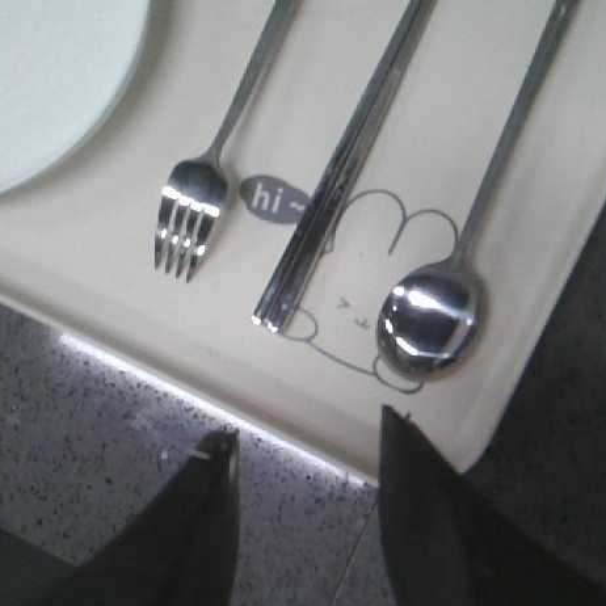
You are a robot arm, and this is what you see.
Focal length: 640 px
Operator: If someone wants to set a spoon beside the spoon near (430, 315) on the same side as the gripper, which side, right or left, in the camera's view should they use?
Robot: Left.
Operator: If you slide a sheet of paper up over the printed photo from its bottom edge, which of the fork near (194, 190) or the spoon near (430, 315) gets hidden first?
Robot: The spoon.
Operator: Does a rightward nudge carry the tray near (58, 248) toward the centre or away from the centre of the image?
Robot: Toward the centre.
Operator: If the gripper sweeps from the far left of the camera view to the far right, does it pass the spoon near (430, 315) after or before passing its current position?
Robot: After.
